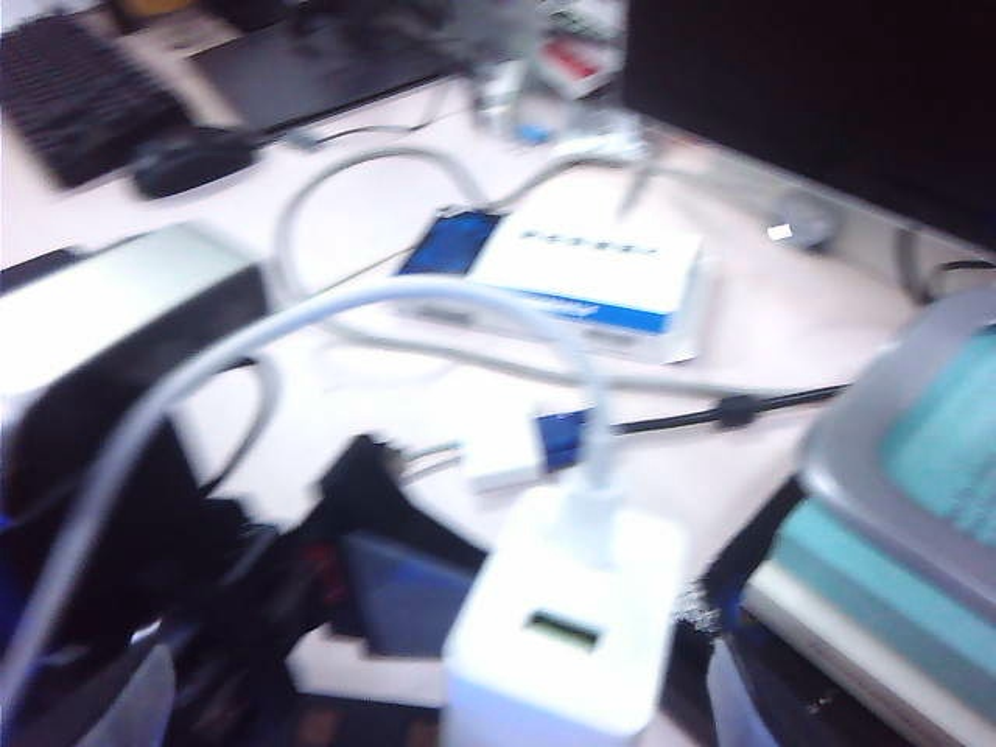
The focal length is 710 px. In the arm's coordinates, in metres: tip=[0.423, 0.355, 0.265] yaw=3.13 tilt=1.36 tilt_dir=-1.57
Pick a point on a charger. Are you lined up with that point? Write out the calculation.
Charger: at (568, 631)
Spot straight below the gripper: (457, 699)
Error right in the picture ≈ 0.017 m
Error up in the picture ≈ 0.012 m
Picture right, in the arm's axes = (cos(yaw), sin(yaw)) = (cos(3.13), sin(3.13)) = (-1.000, 0.012)
Picture up, in the arm's axes = (-sin(yaw), cos(yaw)) = (-0.012, -1.000)
Move = error right × picture right + error up × picture up = 0.017 × (-1.000, 0.012) + 0.012 × (-0.012, -1.000) = (-0.017, -0.012) m
New position = tip + move = (0.423, 0.355) + (-0.017, -0.012) = (0.406, 0.343) m
Distance to move = √((-0.017)² + (-0.012)²) = 0.021 m
Lined up (within 0.02 m)? 0.021 ≥ 0.02, so no
